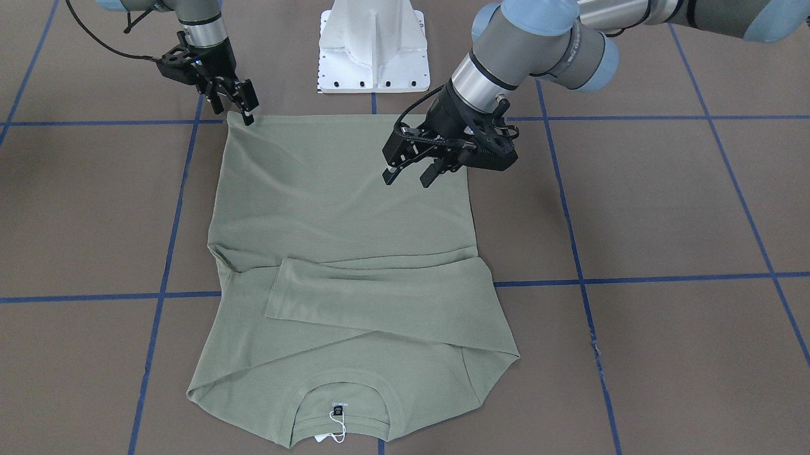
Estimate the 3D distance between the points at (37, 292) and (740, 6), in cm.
128.4
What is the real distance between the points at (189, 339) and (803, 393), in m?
1.105
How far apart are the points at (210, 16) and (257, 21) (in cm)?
38.6
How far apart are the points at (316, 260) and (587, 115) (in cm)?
71.1
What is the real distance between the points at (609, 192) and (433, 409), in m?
0.592
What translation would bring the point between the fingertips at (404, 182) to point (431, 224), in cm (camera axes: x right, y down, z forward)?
5.3, 6.3, 19.7
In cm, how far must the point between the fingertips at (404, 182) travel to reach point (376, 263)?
21.6
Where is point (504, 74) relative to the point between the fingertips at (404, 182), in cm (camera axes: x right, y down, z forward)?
11.7, -10.6, -17.8
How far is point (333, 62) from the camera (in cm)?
105.0
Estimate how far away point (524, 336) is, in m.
0.810
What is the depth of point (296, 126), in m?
0.978
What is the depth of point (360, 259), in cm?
84.9
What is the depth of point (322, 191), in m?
0.913
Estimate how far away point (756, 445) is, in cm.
74.9
